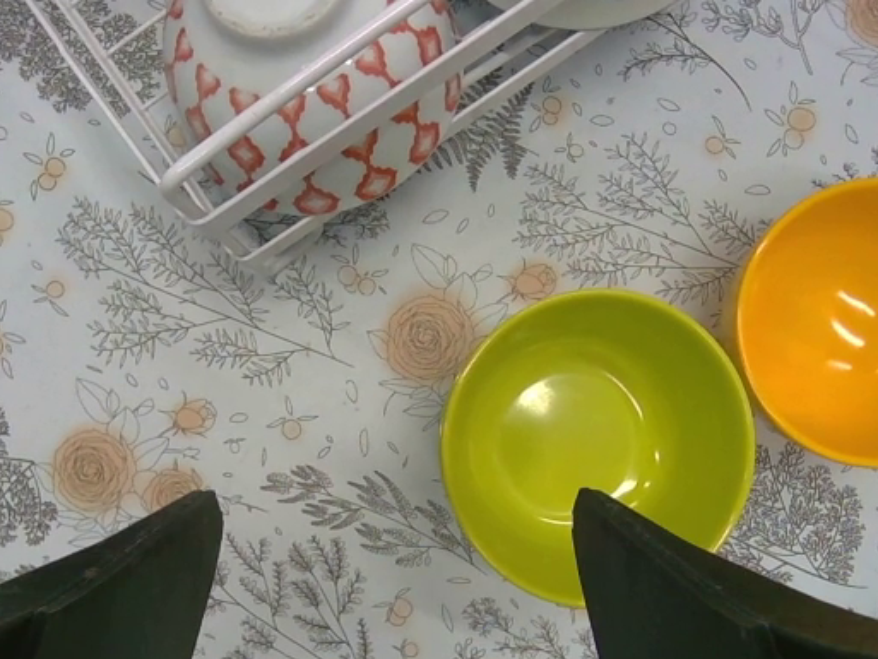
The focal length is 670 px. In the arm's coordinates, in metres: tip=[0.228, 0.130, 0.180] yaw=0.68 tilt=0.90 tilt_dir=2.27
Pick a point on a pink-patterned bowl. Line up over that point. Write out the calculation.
Pink-patterned bowl: at (231, 50)
Where the gripper would land: (409, 468)
Error right in the image ≈ -0.055 m
Error up in the image ≈ 0.139 m
Image right, in the arm's axes = (cos(yaw), sin(yaw)) = (cos(0.68), sin(0.68)) = (0.778, 0.629)
Image up, in the arm's axes = (-sin(yaw), cos(yaw)) = (-0.629, 0.778)
Move = error right × image right + error up × image up = -0.055 × (0.778, 0.629) + 0.139 × (-0.629, 0.778) = (-0.130, 0.074) m
New position = tip + move = (0.228, 0.130) + (-0.130, 0.074) = (0.098, 0.204) m
Distance to move = √((-0.130)² + 0.074²) = 0.150 m
Lined up before the move (within 0.02 m)? 0.150 ≥ 0.02, so no
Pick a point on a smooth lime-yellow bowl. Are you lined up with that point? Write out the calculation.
Smooth lime-yellow bowl: at (599, 389)
Where the gripper would land: (409, 468)
Error right in the image ≈ 0.080 m
Error up in the image ≈ 0.035 m
Image right, in the arm's axes = (cos(yaw), sin(yaw)) = (cos(0.68), sin(0.68)) = (0.778, 0.629)
Image up, in the arm's axes = (-sin(yaw), cos(yaw)) = (-0.629, 0.778)
Move = error right × image right + error up × image up = 0.080 × (0.778, 0.629) + 0.035 × (-0.629, 0.778) = (0.040, 0.078) m
New position = tip + move = (0.228, 0.130) + (0.040, 0.078) = (0.268, 0.208) m
Distance to move = √(0.040² + 0.078²) = 0.088 m
Lined up (within 0.02 m)? 0.088 ≥ 0.02, so no
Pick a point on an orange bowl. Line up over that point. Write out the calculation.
Orange bowl: at (842, 291)
Where the gripper would land: (409, 468)
Error right in the image ≈ 0.190 m
Error up in the image ≈ 0.078 m
Image right, in the arm's axes = (cos(yaw), sin(yaw)) = (cos(0.68), sin(0.68)) = (0.778, 0.629)
Image up, in the arm's axes = (-sin(yaw), cos(yaw)) = (-0.629, 0.778)
Move = error right × image right + error up × image up = 0.190 × (0.778, 0.629) + 0.078 × (-0.629, 0.778) = (0.099, 0.180) m
New position = tip + move = (0.228, 0.130) + (0.099, 0.180) = (0.327, 0.310) m
Distance to move = √(0.099² + 0.180²) = 0.205 m
Lined up before the move (within 0.02 m)? 0.205 ≥ 0.02, so no
